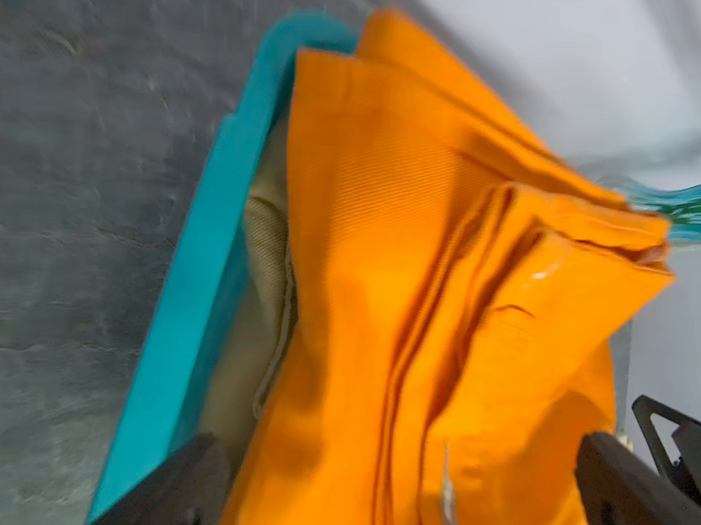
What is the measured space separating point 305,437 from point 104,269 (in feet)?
0.469

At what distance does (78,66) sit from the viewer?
0.659 ft

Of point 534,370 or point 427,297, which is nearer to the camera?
point 427,297

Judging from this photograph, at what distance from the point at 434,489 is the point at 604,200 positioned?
0.625 ft

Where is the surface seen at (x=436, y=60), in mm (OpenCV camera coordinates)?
(40, -87, 162)

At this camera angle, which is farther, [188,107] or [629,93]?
[629,93]

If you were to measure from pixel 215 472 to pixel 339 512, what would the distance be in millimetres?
74

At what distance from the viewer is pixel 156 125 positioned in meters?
0.221

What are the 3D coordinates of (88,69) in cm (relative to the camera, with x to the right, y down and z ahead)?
(-13.4, -9.4, 20.3)

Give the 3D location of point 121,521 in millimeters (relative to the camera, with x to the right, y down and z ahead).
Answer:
(-42, 45, 77)

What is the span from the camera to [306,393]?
148mm

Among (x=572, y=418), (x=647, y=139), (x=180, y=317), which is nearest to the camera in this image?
(x=180, y=317)

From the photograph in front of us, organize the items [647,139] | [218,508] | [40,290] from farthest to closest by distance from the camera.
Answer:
[647,139] → [40,290] → [218,508]

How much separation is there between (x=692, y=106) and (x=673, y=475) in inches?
13.06

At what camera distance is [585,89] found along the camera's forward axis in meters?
0.361

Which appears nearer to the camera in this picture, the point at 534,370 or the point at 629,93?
the point at 534,370

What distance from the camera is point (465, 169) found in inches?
6.61

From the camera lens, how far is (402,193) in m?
0.153

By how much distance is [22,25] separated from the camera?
18.9 centimetres

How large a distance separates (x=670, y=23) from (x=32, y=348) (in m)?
0.472

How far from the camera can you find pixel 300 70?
0.147m

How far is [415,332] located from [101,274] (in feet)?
0.544

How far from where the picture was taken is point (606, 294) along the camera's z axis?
22.7 centimetres
